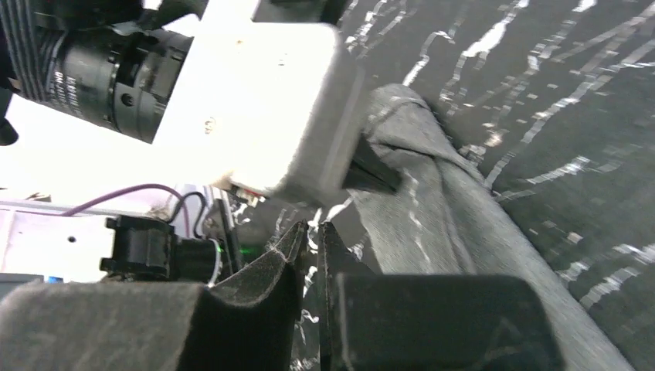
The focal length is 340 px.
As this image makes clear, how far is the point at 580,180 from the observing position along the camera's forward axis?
6.49 inches

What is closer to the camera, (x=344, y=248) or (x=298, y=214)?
(x=344, y=248)

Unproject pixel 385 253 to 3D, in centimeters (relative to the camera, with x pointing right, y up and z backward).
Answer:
(4.0, -4.4, -23.1)

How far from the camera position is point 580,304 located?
0.512 feet

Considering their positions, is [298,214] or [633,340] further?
[298,214]

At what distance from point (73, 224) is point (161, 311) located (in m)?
0.405

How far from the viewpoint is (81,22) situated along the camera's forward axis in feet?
0.423

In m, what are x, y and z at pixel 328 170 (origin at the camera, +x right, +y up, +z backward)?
(0.000, 0.005, -0.089)

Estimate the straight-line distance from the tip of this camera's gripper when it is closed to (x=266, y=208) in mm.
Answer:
261

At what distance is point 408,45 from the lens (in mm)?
271

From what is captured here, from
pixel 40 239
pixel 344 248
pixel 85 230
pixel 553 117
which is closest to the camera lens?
pixel 344 248

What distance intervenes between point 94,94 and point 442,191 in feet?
0.619

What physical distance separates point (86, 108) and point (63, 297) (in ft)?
0.495

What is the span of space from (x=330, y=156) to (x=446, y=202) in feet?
0.456

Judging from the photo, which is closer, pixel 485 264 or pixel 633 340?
pixel 633 340

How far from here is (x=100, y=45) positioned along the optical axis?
139 mm

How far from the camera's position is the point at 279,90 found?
0.076 meters

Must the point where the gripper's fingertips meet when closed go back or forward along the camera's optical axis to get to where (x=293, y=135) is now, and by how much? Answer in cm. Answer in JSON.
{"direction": "back", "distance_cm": 7.4}

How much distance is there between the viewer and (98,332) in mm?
30

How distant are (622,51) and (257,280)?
0.656ft

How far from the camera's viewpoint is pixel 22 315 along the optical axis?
31 millimetres

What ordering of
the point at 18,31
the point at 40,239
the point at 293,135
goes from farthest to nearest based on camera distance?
the point at 40,239
the point at 18,31
the point at 293,135

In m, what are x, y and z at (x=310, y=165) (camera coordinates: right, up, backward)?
(-0.004, 0.006, -0.082)

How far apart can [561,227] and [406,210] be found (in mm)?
87

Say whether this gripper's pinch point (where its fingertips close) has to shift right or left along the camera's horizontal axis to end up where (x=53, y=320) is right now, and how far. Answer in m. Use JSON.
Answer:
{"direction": "left", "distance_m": 0.018}

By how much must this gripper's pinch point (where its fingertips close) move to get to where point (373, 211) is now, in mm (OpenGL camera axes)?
(42, 1, -101)

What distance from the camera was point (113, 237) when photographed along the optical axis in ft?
1.202
